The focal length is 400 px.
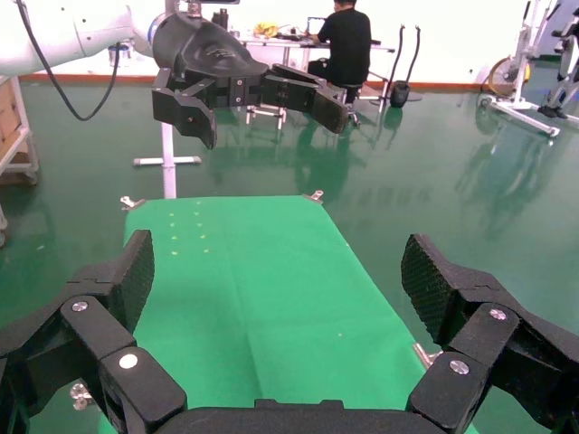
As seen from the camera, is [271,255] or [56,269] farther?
[56,269]

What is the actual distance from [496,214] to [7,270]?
2.949 metres

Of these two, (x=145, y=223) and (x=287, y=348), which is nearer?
(x=287, y=348)

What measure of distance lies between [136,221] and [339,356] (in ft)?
2.251

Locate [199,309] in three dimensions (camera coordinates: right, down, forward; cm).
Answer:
(-19.8, 20.3, 84.6)

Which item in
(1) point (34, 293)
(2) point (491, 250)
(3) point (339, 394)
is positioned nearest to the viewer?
(3) point (339, 394)

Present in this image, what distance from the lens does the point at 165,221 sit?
1.127 metres

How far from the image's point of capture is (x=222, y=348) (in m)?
0.764

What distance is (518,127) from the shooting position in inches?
168.49

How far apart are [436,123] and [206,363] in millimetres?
4114

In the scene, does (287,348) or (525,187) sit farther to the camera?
(525,187)

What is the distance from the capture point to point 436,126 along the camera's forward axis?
13.775 ft

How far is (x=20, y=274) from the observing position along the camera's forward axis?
176.0 cm

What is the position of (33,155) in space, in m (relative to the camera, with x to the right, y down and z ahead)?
(-1.674, -0.401, 2.440)

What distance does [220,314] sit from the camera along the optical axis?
0.841 meters

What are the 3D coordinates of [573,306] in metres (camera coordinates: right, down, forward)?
(1.420, 0.454, 2.092)

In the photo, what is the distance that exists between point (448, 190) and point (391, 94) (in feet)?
6.536

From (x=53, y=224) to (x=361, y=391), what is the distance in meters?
2.037

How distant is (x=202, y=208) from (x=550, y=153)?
370.8 cm

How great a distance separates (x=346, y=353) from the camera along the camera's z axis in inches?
30.94

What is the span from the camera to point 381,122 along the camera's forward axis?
13.872ft

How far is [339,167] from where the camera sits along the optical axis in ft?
10.719

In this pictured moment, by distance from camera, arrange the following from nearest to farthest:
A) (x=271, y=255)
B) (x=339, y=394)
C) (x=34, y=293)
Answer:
(x=339, y=394) → (x=271, y=255) → (x=34, y=293)
